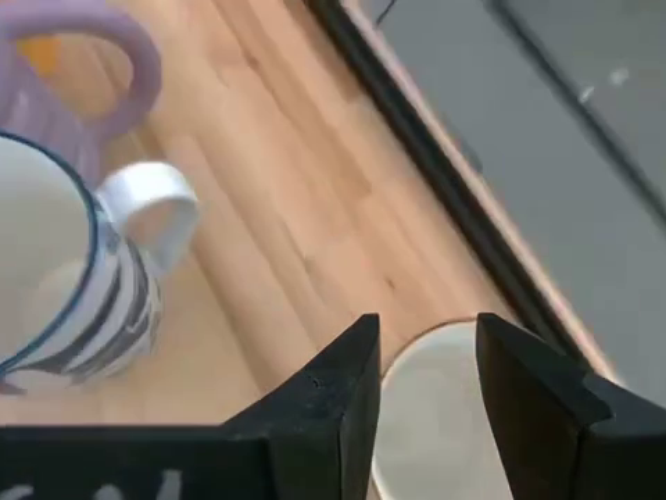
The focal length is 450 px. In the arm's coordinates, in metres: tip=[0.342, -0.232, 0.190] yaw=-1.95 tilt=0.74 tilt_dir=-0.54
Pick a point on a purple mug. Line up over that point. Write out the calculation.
Purple mug: at (3, 99)
Spot straight below the gripper: (362, 390)
Gap right in the picture: about -0.150 m
Gap up in the picture: about 0.090 m
Picture right, in the arm's axes = (cos(yaw), sin(yaw)) = (cos(-1.95), sin(-1.95)) = (-0.370, -0.929)
Picture up, in the arm's axes = (-sin(yaw), cos(yaw)) = (0.929, -0.370)
Move = gap right * picture right + gap up * picture up = -0.150 * (-0.370, -0.929) + 0.090 * (0.929, -0.370) = (0.139, 0.106) m
New position = tip + move = (0.342, -0.232) + (0.139, 0.106) = (0.481, -0.126) m
Distance to move = sqrt(0.139^2 + 0.106^2) = 0.175 m
Already lined up (within 0.02 m)? 0.175 >= 0.02, so no
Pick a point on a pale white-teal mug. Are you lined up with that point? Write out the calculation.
Pale white-teal mug: at (15, 320)
Spot straight below the gripper: (362, 390)
Gap right in the picture: about -0.127 m
Gap up in the picture: about 0.010 m
Picture right, in the arm's axes = (cos(yaw), sin(yaw)) = (cos(-1.95), sin(-1.95)) = (-0.370, -0.929)
Picture up, in the arm's axes = (-sin(yaw), cos(yaw)) = (0.929, -0.370)
Move = gap right * picture right + gap up * picture up = -0.127 * (-0.370, -0.929) + 0.010 * (0.929, -0.370) = (0.056, 0.114) m
New position = tip + move = (0.342, -0.232) + (0.056, 0.114) = (0.398, -0.118) m
Distance to move = sqrt(0.056^2 + 0.114^2) = 0.127 m
Lined up (within 0.02 m)? 0.127 >= 0.02, so no
